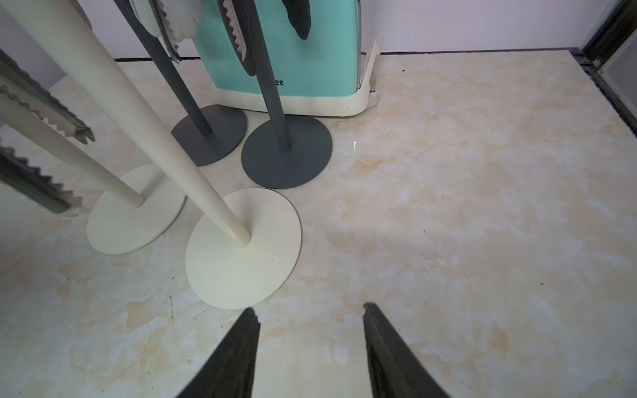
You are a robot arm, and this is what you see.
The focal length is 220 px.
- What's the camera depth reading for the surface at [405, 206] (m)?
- approximately 0.269 meters
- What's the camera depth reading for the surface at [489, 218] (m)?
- approximately 0.248 meters
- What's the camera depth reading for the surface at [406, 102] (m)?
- approximately 0.364 meters
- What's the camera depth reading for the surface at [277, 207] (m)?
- approximately 0.291 meters
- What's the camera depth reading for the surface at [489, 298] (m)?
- approximately 0.208 meters
